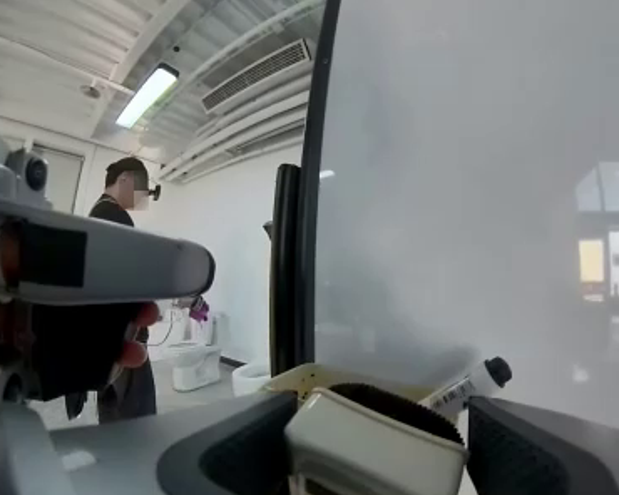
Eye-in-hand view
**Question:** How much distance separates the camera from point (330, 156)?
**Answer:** Maybe 20.8 centimetres.

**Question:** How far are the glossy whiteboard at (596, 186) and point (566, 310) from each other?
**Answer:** Approximately 8.2 centimetres.

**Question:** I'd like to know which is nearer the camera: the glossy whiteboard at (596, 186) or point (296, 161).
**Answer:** That's the glossy whiteboard at (596, 186).

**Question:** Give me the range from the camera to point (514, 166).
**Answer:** Its depth is about 12.4 centimetres.

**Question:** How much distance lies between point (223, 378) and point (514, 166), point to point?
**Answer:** About 296.2 centimetres, straight-line.

